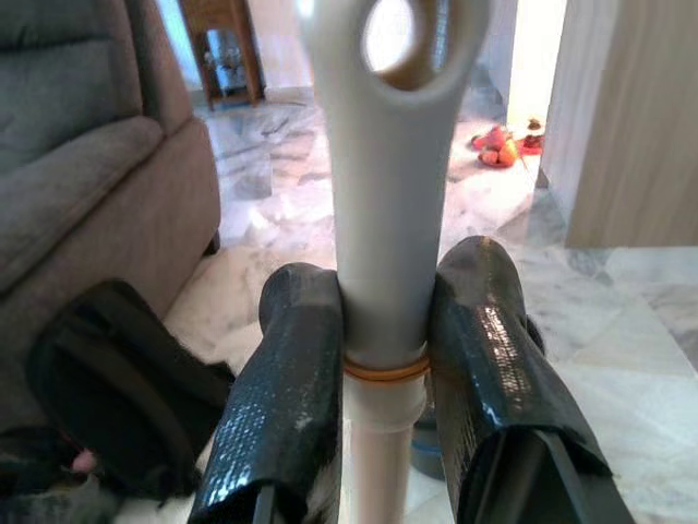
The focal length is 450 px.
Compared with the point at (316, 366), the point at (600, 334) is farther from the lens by 102 centimetres.
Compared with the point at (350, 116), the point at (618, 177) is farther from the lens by 114 centimetres.
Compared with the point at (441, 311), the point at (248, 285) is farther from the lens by 132 centimetres.
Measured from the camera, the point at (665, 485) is 81 centimetres away.
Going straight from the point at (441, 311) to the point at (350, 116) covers 4 centimetres.
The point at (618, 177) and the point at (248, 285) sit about 111 centimetres from each other.
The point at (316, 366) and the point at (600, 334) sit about 120 centimetres from each other.
